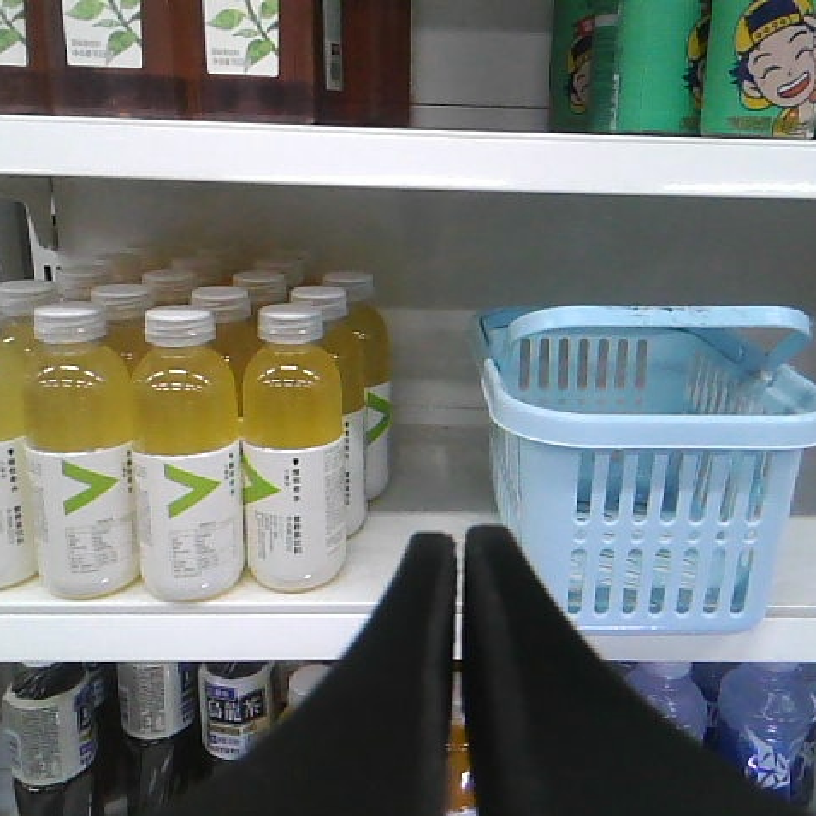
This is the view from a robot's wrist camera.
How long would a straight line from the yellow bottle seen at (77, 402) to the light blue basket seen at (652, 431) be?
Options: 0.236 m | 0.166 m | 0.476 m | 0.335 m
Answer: 0.335 m
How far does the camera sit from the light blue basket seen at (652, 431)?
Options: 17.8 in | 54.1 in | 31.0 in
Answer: 17.8 in
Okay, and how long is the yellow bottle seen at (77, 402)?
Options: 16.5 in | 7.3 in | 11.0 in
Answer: 7.3 in
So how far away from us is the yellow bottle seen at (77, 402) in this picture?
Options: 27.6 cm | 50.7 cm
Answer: 50.7 cm
